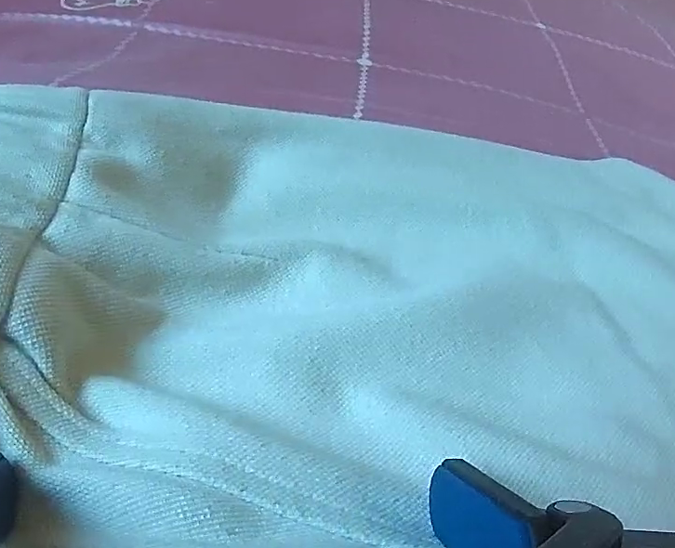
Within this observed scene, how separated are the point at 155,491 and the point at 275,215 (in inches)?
4.91

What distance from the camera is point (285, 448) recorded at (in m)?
0.152

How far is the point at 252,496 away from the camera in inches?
5.47

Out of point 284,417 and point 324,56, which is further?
point 324,56

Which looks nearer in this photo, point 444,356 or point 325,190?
point 444,356

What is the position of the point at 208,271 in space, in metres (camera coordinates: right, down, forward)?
(-0.037, -0.001, 0.201)

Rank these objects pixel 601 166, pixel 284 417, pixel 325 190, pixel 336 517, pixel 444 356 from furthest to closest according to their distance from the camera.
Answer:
1. pixel 601 166
2. pixel 325 190
3. pixel 444 356
4. pixel 284 417
5. pixel 336 517

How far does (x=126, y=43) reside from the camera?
38.2cm

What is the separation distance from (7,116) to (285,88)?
18.7 centimetres

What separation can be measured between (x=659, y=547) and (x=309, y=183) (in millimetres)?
189

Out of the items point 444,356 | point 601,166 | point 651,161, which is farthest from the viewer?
point 651,161

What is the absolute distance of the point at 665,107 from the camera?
476mm

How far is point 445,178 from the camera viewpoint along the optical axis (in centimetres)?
27.4

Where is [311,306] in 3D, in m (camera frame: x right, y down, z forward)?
(-0.008, 0.009, 0.200)

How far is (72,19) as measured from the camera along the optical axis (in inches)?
15.88

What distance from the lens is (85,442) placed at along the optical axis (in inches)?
5.35

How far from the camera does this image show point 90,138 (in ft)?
0.690

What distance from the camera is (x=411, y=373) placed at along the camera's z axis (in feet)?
0.609

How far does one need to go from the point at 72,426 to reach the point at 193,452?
0.027 meters

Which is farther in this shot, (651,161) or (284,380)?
(651,161)

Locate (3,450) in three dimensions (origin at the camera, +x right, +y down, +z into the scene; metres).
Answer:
(-0.066, 0.036, 0.125)

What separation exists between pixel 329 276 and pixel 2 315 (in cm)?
10.1

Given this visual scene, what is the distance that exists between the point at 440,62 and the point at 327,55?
7.7 cm
